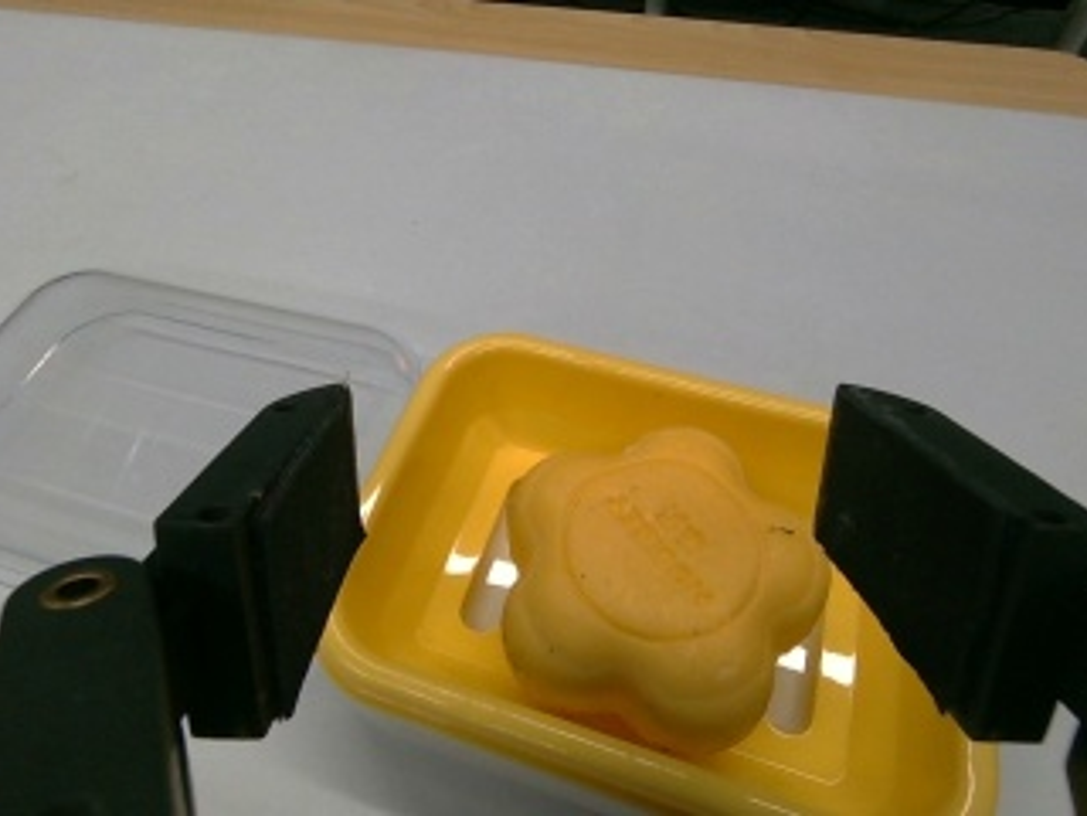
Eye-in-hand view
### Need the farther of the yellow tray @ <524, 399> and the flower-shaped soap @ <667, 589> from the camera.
The yellow tray is more distant.

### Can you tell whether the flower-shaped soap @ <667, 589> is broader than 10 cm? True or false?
False.

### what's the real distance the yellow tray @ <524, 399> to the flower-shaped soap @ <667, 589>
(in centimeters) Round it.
Looks like 7 cm.

